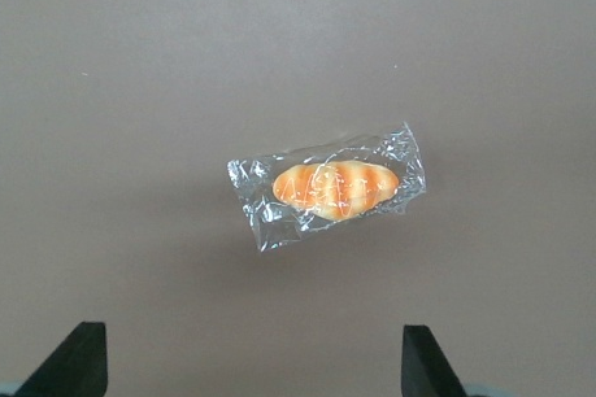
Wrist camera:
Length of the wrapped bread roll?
approximately 13.4 centimeters
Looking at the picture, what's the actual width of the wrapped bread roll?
approximately 6.4 centimeters
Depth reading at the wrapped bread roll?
approximately 53.6 centimeters
